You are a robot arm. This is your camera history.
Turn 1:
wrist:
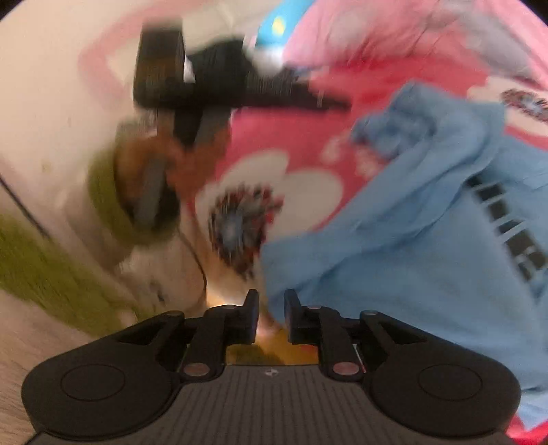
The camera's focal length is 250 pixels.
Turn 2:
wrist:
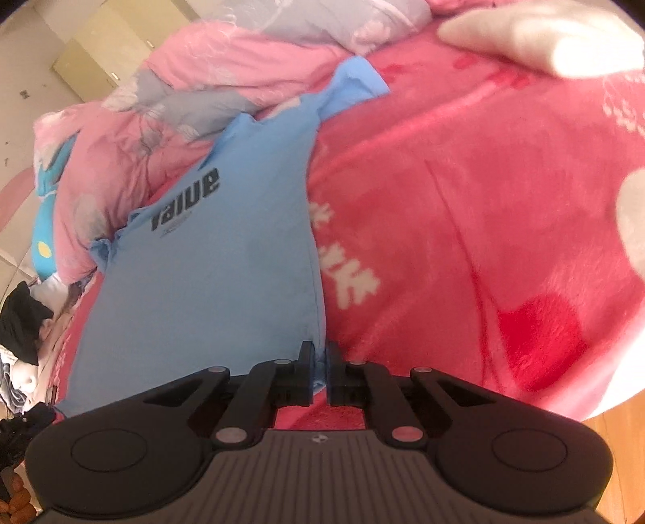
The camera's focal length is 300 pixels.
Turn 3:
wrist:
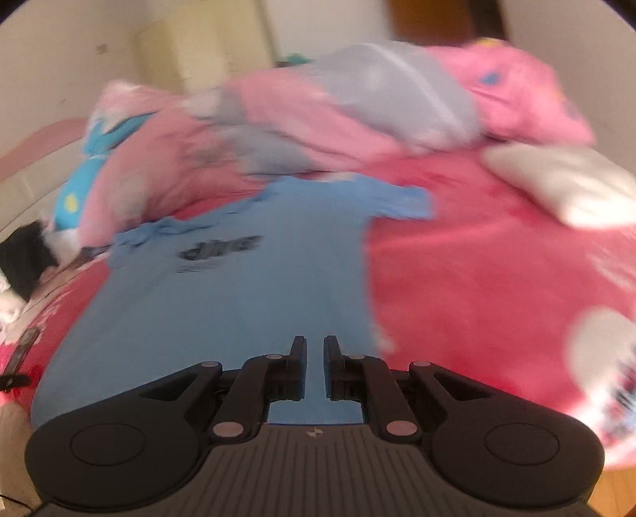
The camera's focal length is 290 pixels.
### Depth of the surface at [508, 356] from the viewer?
~173 millimeters

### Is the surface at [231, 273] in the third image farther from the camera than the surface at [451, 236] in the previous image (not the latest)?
yep

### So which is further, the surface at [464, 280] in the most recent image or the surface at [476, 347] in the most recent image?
the surface at [464, 280] in the most recent image

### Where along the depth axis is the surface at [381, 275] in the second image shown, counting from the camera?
~174 millimeters

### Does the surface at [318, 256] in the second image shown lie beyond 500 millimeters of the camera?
nope

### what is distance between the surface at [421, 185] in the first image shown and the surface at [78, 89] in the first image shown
~1516 millimeters

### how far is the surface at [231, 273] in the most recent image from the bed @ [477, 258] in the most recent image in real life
~273 millimeters

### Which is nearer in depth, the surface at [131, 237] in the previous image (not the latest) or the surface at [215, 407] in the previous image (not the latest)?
the surface at [215, 407] in the previous image (not the latest)

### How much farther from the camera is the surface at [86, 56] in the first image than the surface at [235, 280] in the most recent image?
487 millimeters

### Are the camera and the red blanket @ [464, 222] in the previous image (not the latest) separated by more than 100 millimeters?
yep

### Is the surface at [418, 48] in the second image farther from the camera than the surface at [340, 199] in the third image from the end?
yep

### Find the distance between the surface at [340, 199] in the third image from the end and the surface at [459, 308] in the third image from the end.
~148 millimeters

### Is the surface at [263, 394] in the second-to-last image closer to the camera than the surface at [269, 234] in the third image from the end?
yep

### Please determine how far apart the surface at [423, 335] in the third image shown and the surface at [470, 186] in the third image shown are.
~288 millimeters

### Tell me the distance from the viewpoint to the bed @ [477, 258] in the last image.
~260 millimeters

